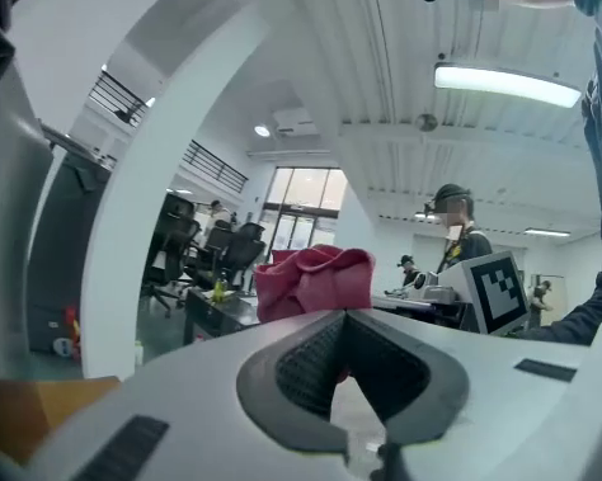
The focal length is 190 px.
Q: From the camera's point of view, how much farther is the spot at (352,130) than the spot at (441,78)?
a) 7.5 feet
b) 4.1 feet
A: b)
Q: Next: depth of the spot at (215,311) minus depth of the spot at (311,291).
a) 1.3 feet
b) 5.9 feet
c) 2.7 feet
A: c)
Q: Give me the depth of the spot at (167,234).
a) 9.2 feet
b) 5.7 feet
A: b)
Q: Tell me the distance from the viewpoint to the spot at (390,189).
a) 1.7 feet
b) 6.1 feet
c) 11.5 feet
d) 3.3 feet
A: c)
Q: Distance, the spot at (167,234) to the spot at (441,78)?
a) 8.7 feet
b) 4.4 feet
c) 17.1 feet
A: a)
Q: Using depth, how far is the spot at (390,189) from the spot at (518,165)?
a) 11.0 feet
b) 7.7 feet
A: b)
